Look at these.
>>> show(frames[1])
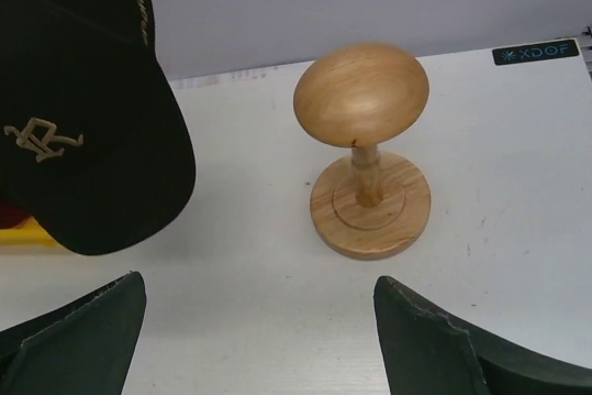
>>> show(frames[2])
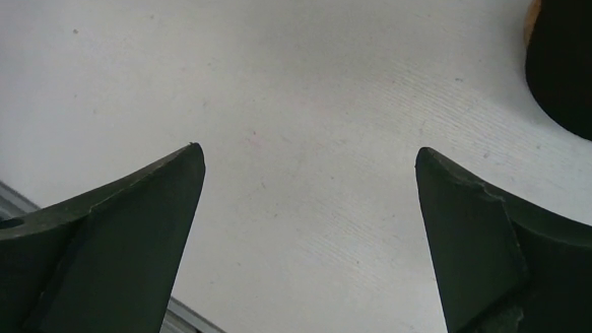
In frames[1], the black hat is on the left.
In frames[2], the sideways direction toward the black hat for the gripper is right.
